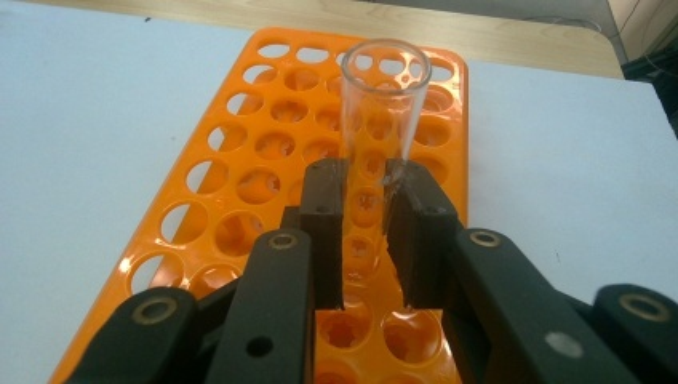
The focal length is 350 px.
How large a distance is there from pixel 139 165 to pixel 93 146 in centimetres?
3.7

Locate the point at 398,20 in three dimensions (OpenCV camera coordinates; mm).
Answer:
(57, -163, 328)

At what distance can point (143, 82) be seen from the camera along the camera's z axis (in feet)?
0.818

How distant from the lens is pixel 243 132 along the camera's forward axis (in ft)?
0.528

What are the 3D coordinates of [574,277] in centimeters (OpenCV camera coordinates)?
(11.9, 4.3, 17.4)

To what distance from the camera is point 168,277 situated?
12.3 centimetres

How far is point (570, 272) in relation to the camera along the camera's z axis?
17.5 centimetres

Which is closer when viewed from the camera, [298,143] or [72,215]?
[298,143]

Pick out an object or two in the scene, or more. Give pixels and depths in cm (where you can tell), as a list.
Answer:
- orange rack (264, 151): 15.7 cm
- clear glass test tube (382, 103)

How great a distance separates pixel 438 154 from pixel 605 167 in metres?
0.135

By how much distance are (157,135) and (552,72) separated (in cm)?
28.5

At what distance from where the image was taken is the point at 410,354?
0.110 m

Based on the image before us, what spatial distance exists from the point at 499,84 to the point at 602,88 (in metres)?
0.073

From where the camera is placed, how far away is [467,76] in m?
0.185

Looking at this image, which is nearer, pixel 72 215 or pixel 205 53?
pixel 72 215

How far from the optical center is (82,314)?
0.161 meters

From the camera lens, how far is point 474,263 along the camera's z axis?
6.6cm

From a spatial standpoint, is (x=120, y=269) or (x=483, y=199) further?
(x=483, y=199)
